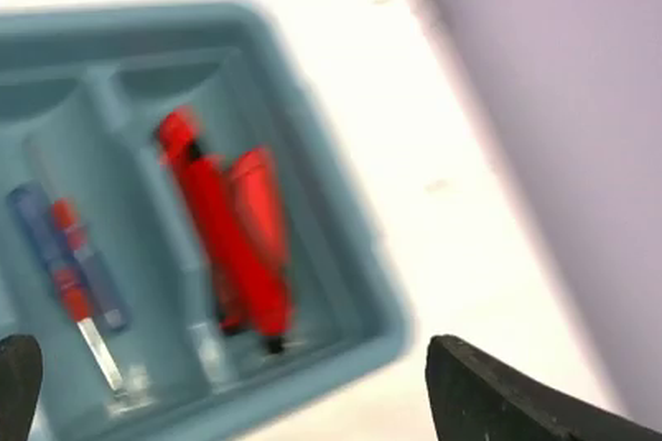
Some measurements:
By how much, and which way, is the screwdriver @ (30, 204) off to the side of the gripper?
(A) 15 centimeters left
(B) 15 centimeters right
-> A
How far should the end effector advance along its axis to be level with the screwdriver @ (30, 204)?
(A) 24 centimeters
(B) 12 centimeters
-> A
